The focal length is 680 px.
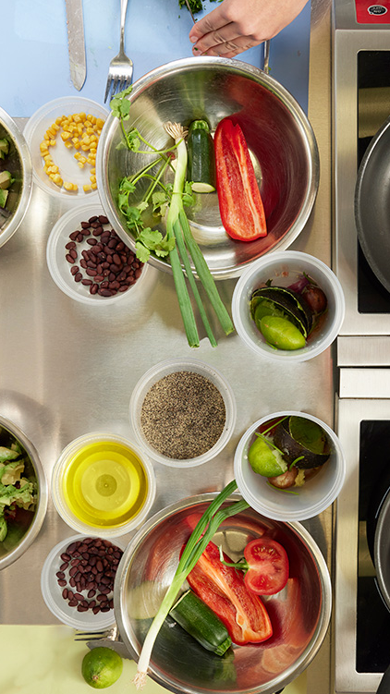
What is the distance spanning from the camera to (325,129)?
118cm

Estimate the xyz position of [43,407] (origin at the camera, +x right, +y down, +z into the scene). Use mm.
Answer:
(-267, 106, 1191)

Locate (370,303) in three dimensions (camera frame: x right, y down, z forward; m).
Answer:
(0.28, -0.07, 1.11)

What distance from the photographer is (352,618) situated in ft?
3.61

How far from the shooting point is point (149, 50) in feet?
3.91

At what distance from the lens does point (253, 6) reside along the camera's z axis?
100 cm

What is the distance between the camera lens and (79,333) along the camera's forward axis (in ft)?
3.91

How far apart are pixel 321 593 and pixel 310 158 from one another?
66cm

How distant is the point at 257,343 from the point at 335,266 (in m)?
0.19

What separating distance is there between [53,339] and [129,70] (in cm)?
48

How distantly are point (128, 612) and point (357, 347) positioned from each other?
558 mm

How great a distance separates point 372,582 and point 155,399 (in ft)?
1.53

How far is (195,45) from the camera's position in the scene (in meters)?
1.09

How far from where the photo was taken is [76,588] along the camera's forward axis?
1.14 meters

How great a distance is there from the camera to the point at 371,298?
1.11 metres

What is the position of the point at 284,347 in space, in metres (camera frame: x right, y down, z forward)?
(0.14, 0.00, 1.06)

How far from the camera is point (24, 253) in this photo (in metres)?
1.19

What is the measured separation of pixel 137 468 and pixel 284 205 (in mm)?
501
